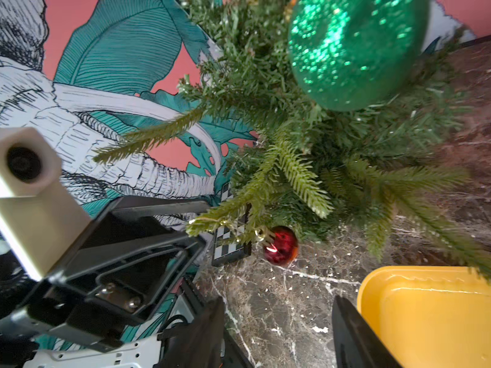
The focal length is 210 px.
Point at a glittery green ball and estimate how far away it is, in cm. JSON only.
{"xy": [356, 41], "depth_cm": 7.7}
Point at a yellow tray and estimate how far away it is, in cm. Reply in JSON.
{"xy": [444, 321], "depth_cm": 26.7}
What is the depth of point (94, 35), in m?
0.51
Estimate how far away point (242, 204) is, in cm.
14.9
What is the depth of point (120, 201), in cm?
16.4
